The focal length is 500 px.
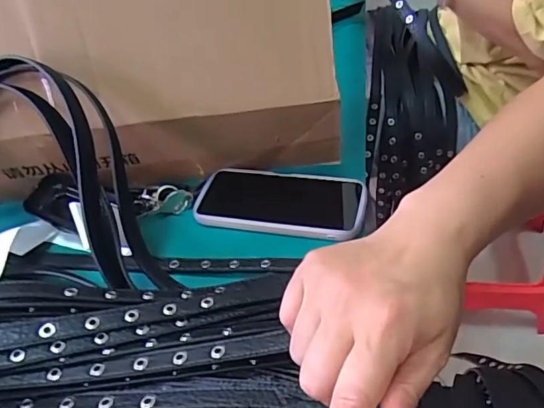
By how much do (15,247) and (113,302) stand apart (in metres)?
0.177

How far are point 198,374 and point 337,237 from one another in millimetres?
185

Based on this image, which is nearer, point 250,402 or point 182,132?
point 250,402

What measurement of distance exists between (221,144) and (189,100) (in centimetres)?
6.7

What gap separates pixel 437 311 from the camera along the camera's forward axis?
0.748 ft

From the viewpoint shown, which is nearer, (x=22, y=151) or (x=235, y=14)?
(x=235, y=14)

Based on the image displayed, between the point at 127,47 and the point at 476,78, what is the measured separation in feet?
2.053

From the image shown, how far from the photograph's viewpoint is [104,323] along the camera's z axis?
38.0 cm

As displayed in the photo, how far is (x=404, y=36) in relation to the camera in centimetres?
94.1

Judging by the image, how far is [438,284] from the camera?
237 mm

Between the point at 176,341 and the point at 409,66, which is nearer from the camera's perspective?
the point at 176,341

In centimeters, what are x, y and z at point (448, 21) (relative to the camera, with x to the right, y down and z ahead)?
(31.6, -32.7, 87.9)

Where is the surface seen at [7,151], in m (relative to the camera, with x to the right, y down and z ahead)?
(-0.269, -0.053, 0.514)

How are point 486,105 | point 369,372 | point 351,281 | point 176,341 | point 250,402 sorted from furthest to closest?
point 486,105, point 176,341, point 250,402, point 351,281, point 369,372

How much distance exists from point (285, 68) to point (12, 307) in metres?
0.308

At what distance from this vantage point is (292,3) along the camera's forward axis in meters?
0.441

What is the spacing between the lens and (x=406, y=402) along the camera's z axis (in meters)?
0.220

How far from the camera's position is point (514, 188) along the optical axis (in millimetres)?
288

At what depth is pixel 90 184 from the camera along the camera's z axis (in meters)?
0.442

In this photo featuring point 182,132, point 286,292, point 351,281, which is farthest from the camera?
point 182,132

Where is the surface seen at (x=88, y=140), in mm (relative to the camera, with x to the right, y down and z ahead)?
(-164, -57, 451)

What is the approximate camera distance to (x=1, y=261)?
477mm

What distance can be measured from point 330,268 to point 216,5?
0.976 ft
